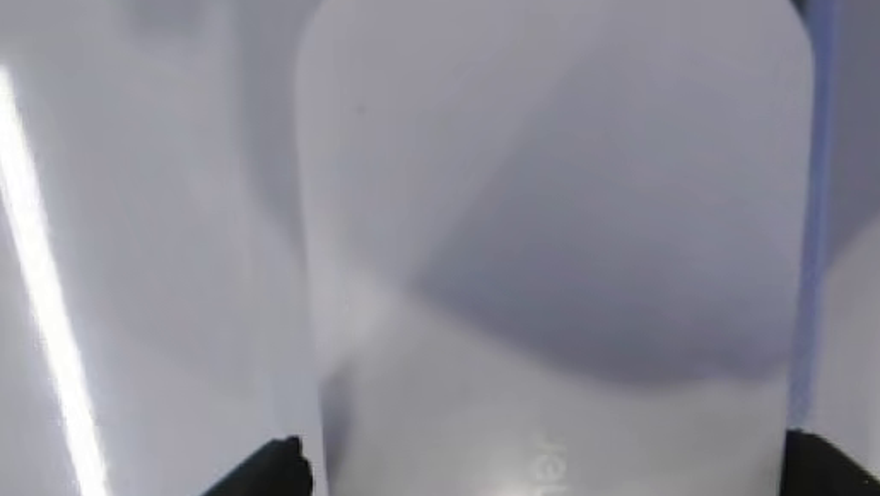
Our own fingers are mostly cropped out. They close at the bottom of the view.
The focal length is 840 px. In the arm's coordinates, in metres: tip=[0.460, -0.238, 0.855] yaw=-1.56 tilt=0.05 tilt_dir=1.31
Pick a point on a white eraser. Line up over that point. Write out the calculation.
White eraser: at (551, 308)
Where the gripper would land: (535, 488)
Error right in the image ≈ 0.002 m
Error up in the image ≈ 0.031 m
Image right, in the arm's axes = (cos(yaw), sin(yaw)) = (cos(-1.56), sin(-1.56)) = (0.011, -1.000)
Image up, in the arm's axes = (-sin(yaw), cos(yaw)) = (1.000, 0.011)
Move = error right · image right + error up · image up = 0.002 · (0.011, -1.000) + 0.031 · (1.000, 0.011) = (0.031, -0.002) m
Goal = tip + move = (0.460, -0.238) + (0.031, -0.002) = (0.491, -0.240) m
Length of the move = √(0.031² + (-0.002)²) = 0.031 m
Lined up to begin with (within 0.02 m)? 0.031 ≥ 0.02, so no
